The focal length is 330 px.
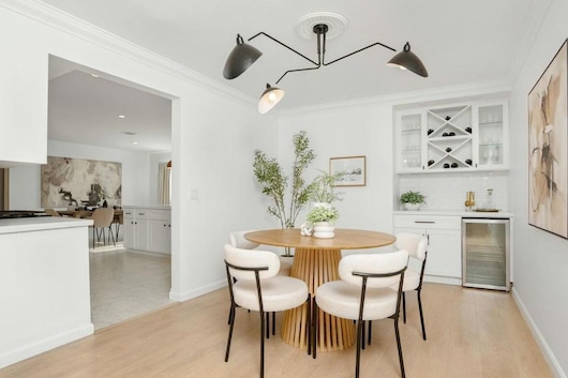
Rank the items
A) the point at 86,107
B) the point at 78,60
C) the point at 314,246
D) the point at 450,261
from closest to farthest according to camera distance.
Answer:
the point at 314,246
the point at 78,60
the point at 450,261
the point at 86,107

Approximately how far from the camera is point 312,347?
2.38 meters

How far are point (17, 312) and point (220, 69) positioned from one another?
9.20ft

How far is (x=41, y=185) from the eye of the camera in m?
7.86

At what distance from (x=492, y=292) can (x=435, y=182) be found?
166cm

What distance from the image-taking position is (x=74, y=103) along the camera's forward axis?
5027mm

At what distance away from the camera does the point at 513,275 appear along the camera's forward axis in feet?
12.9

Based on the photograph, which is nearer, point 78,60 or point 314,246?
point 314,246

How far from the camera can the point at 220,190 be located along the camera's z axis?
4.21 metres

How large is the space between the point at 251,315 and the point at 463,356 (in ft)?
5.90

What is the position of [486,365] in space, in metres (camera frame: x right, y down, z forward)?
(1.36, 1.19, 2.25)

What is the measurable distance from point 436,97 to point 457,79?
0.38 m

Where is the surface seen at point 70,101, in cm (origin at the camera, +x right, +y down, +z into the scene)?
(-318, -130, 491)

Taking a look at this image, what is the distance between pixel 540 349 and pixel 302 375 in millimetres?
1789

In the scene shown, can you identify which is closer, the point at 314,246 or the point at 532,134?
the point at 314,246

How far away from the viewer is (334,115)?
16.6 feet

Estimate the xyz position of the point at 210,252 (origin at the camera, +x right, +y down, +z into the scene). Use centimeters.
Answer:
(-90, 77, 402)

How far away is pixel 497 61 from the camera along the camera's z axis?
11.4 feet

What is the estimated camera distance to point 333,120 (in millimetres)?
5063

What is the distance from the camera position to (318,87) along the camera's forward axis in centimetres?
428

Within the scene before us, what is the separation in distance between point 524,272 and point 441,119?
89.8 inches

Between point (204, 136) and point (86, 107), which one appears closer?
point (204, 136)

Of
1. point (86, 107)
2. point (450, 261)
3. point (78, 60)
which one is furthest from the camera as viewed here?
point (86, 107)
